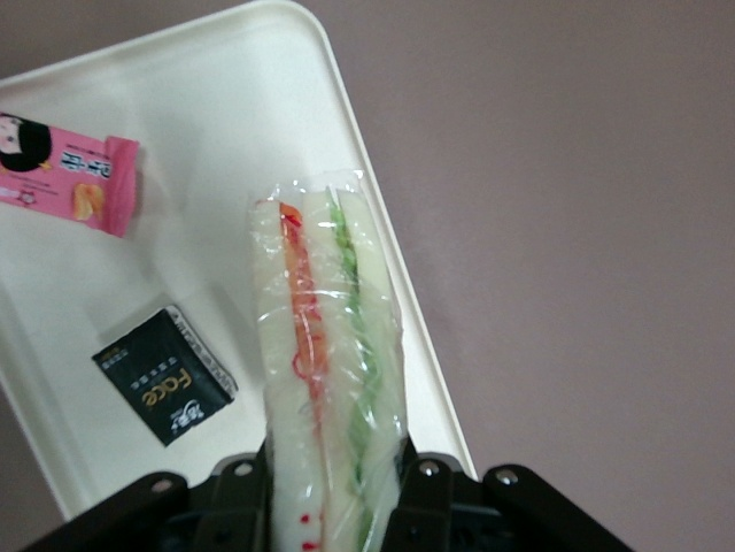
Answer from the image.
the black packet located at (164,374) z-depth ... 272 mm
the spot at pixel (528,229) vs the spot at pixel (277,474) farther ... the spot at pixel (528,229)
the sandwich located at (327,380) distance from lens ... 119 mm
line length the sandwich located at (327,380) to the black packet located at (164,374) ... 195 mm
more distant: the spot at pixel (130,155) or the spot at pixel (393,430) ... the spot at pixel (130,155)
